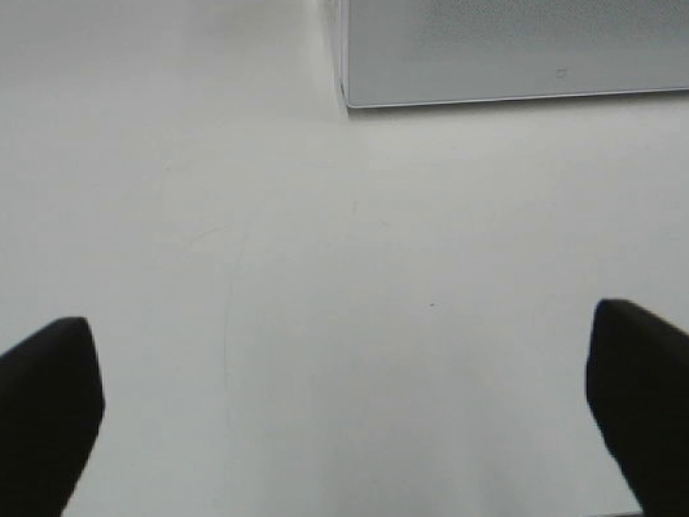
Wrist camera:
Prompt: i need the depth for the surface at [434, 246]
Give it in m. Just the number.
Response: 0.457

Prompt: Not the pixel distance, the real one: how far is the surface at [79, 417] from the surface at [418, 210], in m? Just the number.
Response: 0.383

Prompt: Which object, the surface at [79, 417] or the surface at [574, 75], has more distance to the camera?
Response: surface at [574, 75]

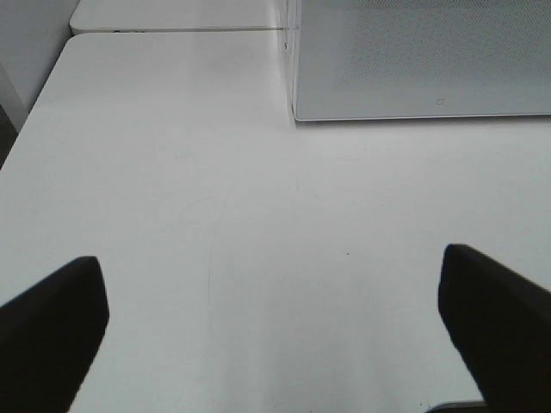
Prompt: i need the depth for the surface at [346, 204]
Give it in m. Just the number.
Response: 0.469

Prompt: Not the pixel distance, the real one: how far is the surface at [484, 219] from the surface at [130, 251], in m? Just the number.
Response: 0.370

Prompt: Which object, the surface at [441, 140] or the surface at [484, 219], has more distance to the camera?
Response: surface at [441, 140]

